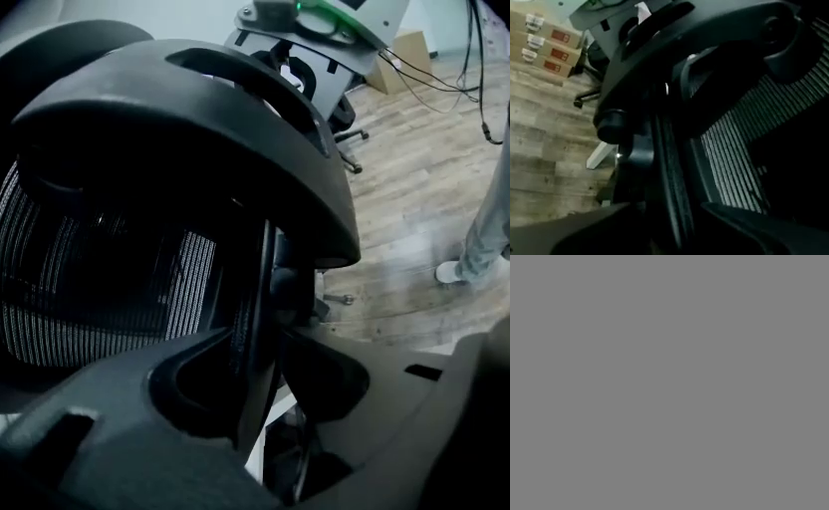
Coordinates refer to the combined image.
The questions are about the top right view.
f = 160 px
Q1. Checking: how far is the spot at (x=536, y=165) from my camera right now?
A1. 73.2 centimetres

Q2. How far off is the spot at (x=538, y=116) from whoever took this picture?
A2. 85.7 centimetres

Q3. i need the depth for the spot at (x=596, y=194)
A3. 88.9 centimetres

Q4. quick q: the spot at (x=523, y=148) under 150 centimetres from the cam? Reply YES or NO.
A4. YES

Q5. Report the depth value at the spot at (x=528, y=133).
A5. 77.4 centimetres

